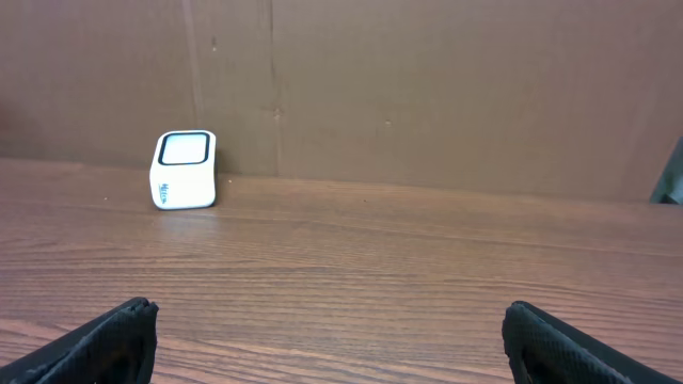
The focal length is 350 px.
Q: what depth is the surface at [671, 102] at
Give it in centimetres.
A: Approximately 52.3 cm.
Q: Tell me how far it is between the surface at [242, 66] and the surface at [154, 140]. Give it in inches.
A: Approximately 9.2 in.
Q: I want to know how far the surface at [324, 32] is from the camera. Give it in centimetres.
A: Approximately 53.6 cm.
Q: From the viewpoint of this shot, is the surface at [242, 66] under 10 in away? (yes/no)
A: No.
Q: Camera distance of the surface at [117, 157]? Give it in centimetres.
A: Approximately 67.8 cm.
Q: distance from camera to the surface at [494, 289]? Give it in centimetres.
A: Approximately 38.4 cm.
